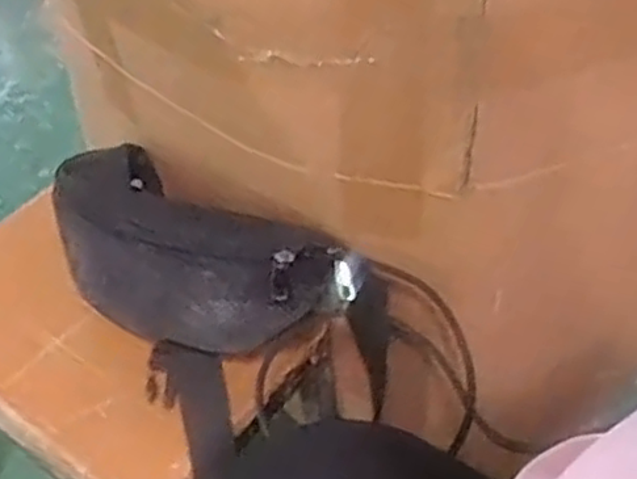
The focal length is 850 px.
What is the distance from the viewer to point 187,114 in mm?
612

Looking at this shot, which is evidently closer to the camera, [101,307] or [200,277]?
[200,277]

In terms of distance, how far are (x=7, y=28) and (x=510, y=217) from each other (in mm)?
1576

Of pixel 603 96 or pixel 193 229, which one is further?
pixel 193 229

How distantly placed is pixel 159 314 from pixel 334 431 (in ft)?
0.649

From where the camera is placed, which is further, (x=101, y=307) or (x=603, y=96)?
(x=101, y=307)

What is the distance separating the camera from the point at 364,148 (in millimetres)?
526

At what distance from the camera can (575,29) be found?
471mm

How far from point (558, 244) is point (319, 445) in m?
0.253

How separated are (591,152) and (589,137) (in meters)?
0.011

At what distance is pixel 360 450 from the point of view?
43.6 cm

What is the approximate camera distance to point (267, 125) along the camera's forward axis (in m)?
0.540

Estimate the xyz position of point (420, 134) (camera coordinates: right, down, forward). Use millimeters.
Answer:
(62, -64, 511)

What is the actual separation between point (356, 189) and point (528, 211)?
112 millimetres

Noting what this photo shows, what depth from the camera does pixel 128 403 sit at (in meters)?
0.606

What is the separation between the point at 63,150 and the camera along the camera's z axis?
1396 millimetres

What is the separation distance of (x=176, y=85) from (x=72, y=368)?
0.729ft

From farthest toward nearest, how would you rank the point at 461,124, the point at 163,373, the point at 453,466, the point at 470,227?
the point at 163,373 → the point at 470,227 → the point at 461,124 → the point at 453,466

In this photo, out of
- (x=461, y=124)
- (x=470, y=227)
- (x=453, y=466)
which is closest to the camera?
(x=453, y=466)

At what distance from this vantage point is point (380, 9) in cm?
45.9

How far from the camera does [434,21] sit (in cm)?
45.5

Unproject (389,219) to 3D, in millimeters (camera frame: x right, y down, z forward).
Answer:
(46, -13, 552)

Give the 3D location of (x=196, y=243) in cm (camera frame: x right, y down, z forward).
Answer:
(-8.1, 0.3, 56.3)
